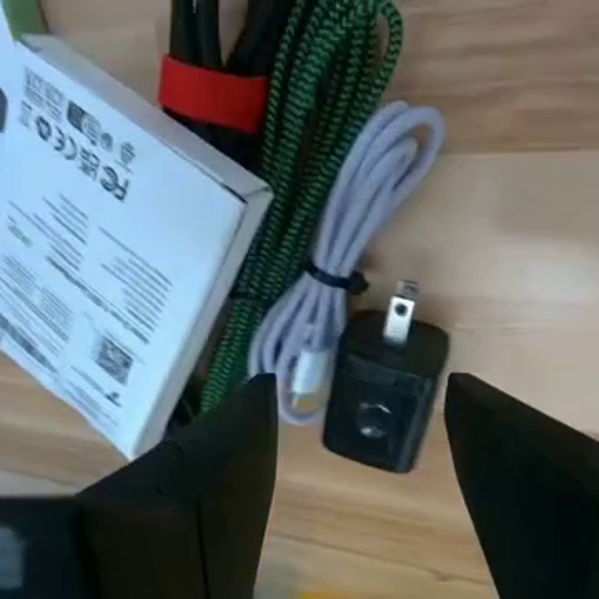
**Question:** how wide is the red strap, more than 2.7 centimetres?
**Answer:** Nope

**Question:** Estimate how far from the lens the red strap is. (in cm) A rough figure will do.
**Answer:** 15

**Question:** What is the longest measurement of the red strap? (in cm) A rough figure will do.
**Answer:** 3

